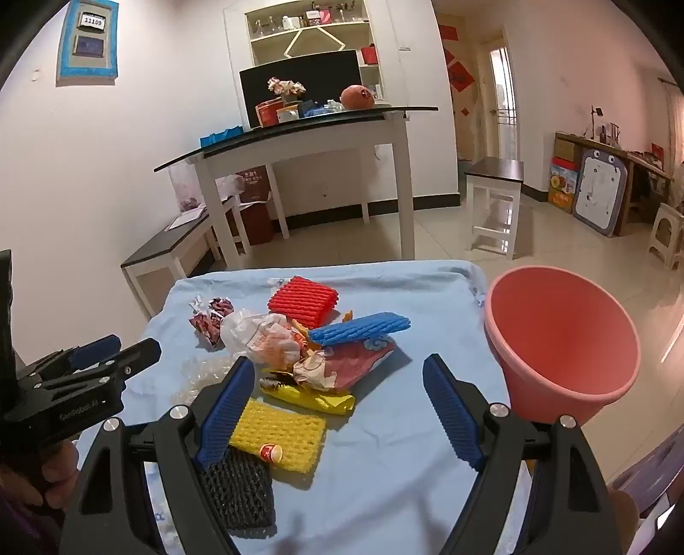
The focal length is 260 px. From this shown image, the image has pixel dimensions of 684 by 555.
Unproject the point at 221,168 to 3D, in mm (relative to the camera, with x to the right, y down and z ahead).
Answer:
(-347, -354, 659)

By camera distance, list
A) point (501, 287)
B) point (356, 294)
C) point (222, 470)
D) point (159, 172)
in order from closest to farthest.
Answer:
point (222, 470) < point (501, 287) < point (356, 294) < point (159, 172)

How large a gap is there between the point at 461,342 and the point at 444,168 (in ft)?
6.44

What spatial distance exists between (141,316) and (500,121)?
12.310ft

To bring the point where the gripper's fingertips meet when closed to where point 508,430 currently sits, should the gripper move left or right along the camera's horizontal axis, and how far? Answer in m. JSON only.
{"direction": "right", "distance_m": 0.051}

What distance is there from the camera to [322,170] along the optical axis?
175.4 cm

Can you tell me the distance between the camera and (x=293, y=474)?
0.17 m

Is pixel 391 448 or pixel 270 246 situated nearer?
pixel 391 448

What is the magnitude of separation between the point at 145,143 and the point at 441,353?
1.57 metres

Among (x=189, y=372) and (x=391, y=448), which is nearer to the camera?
(x=391, y=448)

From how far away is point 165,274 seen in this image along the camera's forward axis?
1113 millimetres

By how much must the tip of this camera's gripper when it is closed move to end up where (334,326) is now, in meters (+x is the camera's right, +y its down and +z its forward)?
(-0.006, -0.003, 0.108)

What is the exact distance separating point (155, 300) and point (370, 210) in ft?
5.10

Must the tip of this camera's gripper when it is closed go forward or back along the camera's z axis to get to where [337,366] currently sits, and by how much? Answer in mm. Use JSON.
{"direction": "forward", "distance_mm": 86}

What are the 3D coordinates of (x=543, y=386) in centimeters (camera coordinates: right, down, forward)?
(16.4, 7.8, 15.4)

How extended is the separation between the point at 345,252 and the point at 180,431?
149.6cm

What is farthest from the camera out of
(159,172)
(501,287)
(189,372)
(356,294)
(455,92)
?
(455,92)

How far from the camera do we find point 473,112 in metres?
2.40

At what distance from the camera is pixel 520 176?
102.3 cm

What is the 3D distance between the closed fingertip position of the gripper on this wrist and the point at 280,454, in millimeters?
101

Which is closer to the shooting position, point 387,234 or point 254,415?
point 254,415

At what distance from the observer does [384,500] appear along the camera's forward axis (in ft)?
0.46

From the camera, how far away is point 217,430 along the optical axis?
0.239 feet

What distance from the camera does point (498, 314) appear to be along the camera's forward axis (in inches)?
10.48

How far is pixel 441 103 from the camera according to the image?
1.48 m

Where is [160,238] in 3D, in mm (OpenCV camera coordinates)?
(-846, -244, 1021)

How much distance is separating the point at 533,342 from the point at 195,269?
1705 millimetres
